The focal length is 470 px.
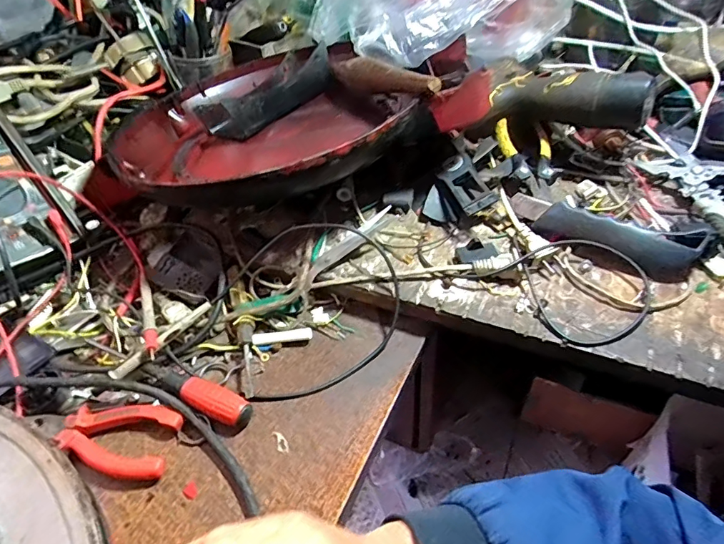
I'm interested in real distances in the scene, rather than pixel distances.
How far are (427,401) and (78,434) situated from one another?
643 millimetres

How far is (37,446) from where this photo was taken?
26.7 centimetres

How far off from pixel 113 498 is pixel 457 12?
52.0 centimetres

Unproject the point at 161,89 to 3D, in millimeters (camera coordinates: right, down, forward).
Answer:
(-270, -246, 631)

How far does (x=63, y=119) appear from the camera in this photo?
22.88 inches

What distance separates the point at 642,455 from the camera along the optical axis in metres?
0.91

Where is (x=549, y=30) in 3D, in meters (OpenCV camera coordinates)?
(0.223, -0.287, 0.556)

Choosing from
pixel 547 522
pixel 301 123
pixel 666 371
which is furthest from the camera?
pixel 301 123

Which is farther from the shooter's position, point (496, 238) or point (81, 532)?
point (496, 238)

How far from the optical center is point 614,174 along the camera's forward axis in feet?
1.57

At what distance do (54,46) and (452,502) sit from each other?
2.576ft

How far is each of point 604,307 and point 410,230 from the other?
0.18 meters

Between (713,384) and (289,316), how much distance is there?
1.091 ft

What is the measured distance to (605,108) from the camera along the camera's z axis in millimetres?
434

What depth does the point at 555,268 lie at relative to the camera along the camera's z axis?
407 millimetres

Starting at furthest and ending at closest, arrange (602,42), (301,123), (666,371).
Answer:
(602,42) → (301,123) → (666,371)

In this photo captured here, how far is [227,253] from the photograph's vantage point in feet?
1.53

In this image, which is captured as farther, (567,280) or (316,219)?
(316,219)

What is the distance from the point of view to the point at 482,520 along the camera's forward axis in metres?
0.28

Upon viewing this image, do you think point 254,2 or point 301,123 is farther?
point 254,2

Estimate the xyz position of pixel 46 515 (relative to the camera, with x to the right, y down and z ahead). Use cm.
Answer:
(-16.4, 12.6, 24.3)

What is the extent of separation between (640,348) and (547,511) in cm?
14.0

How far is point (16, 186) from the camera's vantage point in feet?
1.54
